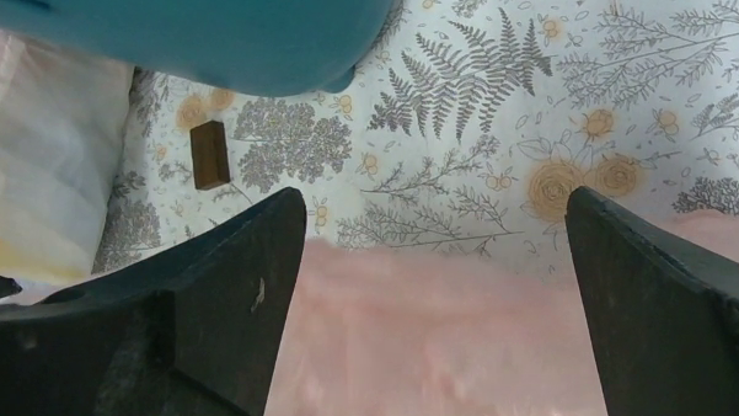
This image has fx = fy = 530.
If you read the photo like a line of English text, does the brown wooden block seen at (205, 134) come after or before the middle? before
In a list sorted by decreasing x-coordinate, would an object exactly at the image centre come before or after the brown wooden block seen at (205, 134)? before
